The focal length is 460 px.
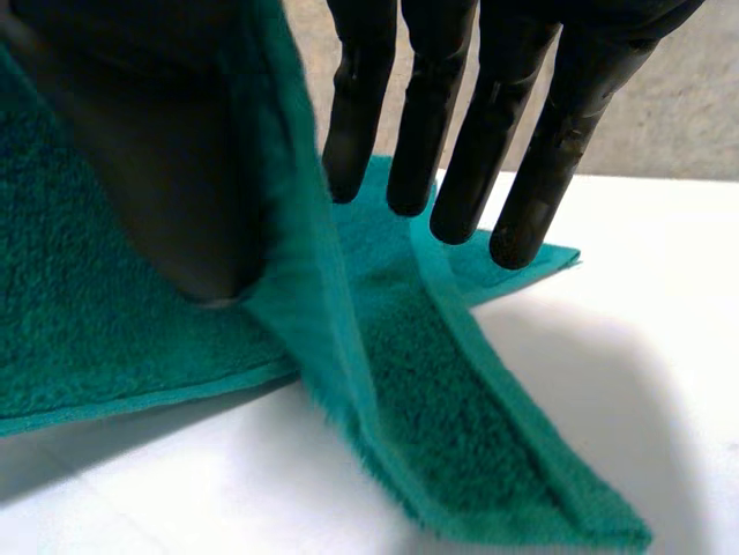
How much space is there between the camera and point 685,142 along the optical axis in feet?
1.520

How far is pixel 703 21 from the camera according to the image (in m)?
0.427

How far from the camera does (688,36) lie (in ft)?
1.431

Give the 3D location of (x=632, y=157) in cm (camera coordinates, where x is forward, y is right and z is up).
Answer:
(49.3, 29.1, 12.7)

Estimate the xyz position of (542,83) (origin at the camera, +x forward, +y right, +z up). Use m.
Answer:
(0.517, 0.202, 0.217)

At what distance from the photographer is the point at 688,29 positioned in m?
0.435

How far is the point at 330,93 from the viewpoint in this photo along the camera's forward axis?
668mm

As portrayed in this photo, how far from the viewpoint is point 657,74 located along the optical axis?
458 millimetres

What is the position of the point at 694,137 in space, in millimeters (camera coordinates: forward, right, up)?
(458, 335, 139)

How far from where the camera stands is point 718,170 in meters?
0.456

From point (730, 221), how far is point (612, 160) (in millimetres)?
224

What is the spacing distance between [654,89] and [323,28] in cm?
42.8

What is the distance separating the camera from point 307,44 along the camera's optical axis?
0.663 metres

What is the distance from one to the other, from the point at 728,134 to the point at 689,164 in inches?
1.55

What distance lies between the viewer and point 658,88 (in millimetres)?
461
